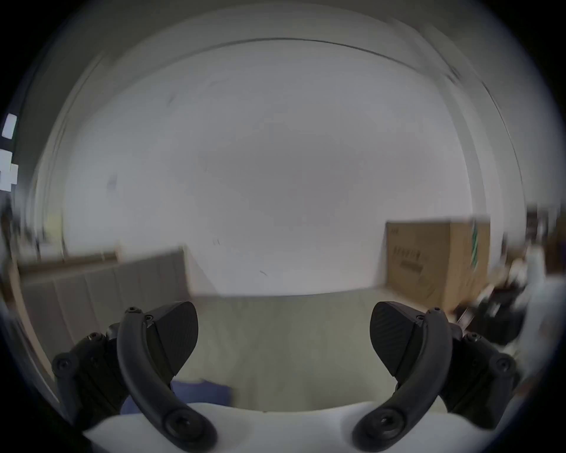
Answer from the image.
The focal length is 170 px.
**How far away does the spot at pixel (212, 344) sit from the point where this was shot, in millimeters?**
579

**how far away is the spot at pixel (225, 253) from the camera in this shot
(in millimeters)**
1133

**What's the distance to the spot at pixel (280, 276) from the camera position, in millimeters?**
1124

